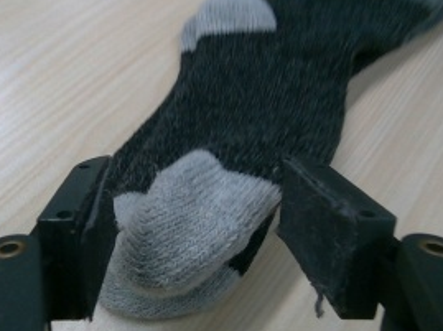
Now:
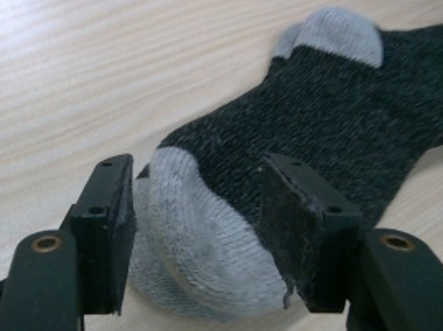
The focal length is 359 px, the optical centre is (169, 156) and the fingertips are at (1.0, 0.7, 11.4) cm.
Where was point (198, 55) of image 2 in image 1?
[111, 78]
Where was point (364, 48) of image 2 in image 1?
[257, 17]
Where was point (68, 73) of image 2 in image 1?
out of view
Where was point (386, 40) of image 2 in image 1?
[273, 3]
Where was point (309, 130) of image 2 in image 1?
[240, 110]
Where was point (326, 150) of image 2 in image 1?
[263, 115]
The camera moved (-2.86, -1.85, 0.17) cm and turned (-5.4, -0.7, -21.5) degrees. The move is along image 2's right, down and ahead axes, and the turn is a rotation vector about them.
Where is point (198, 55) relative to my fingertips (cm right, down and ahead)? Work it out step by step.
Same point in image 1: (111, 78)
Lens distortion: small
With the camera's turn undone = (111, 78) rotated by (5.4, 0.7, 21.5) degrees = (154, 27)
Shift in x = 154 - 198 = -44 px
Pixels from centre = 154 - 169 = -15 px
Depth = (focal length × move right - pixels from centre × move ahead) / shift = (359 × (-2.86) - (-15) × 0.17) / (-44) = (-1026.74 - (-2.55)) / (-44) = -1024.19 / (-44) = 23.3 cm
Right of the camera = (x - centre x) × depth / focal length = (198 - 169) × 23.3 / 359 = 1.9 cm
Down from the camera = (y - centre y) × depth / focal length = (55 - 156) × 23.3 / 359 = -6.6 cm
Offset = (right, down, depth) - fingertips = (1.9, -6.6, 23.3) - (1.0, 0.7, 11.4) = (0.9, -7.3, 11.9) cm
Would closing now pinch that exact spot? no
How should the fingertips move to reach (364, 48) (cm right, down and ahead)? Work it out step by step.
Same point in image 1: (257, 17)
Lens distortion: small
With the camera's turn undone = (257, 17) rotated by (5.4, 0.7, 21.5) degrees = (318, 22)
Shift in x = 318 - 364 = -46 px
Pixels from centre = 318 - 169 = 149 px
Depth = (focal length × move right - pixels from centre × move ahead) / shift = (359 × (-2.86) - 149 × 0.17) / (-46) = (-1026.74 - 25.33) / (-46) = -1052.07 / (-46) = 22.9 cm
Right of the camera = (x - centre x) × depth / focal length = (364 - 169) × 22.9 / 359 = 12.4 cm
Down from the camera = (y - centre y) × depth / focal length = (48 - 156) × 22.9 / 359 = -6.9 cm
Offset = (right, down, depth) - fingertips = (12.4, -6.9, 22.9) - (1.0, 0.7, 11.4) = (11.4, -7.6, 11.5) cm
Would closing now pinch that exact spot? no
